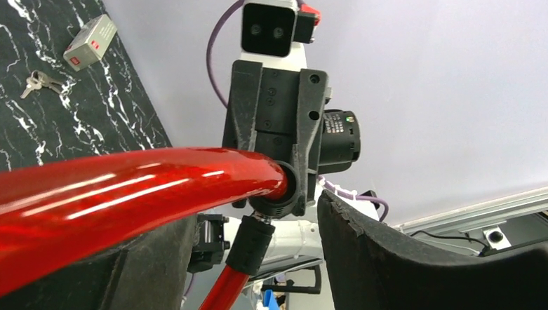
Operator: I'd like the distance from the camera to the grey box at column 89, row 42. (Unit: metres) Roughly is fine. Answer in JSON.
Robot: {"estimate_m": 0.49}
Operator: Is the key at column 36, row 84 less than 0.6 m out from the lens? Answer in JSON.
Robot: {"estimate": true}
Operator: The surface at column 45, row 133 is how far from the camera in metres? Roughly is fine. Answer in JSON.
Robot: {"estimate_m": 0.41}
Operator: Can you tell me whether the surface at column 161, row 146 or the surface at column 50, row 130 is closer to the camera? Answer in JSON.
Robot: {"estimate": "surface at column 50, row 130"}
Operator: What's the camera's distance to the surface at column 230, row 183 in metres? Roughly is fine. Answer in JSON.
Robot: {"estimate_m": 0.07}
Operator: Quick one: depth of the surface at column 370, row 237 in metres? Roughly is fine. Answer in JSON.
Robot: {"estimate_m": 0.08}
